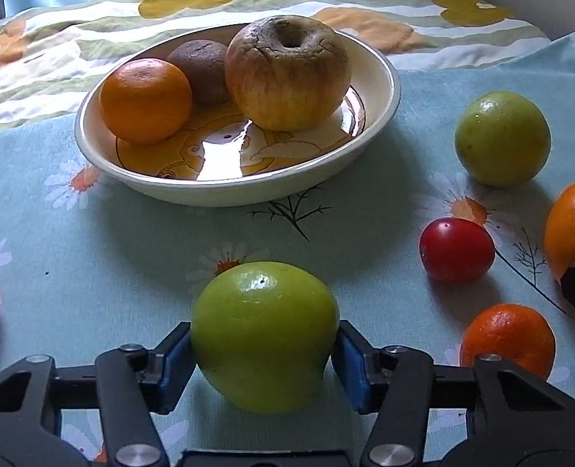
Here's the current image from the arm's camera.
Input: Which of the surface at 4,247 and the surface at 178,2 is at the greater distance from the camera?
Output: surface at 178,2
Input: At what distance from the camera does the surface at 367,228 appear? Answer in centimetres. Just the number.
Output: 21.3
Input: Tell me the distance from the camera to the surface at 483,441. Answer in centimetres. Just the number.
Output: 6.2
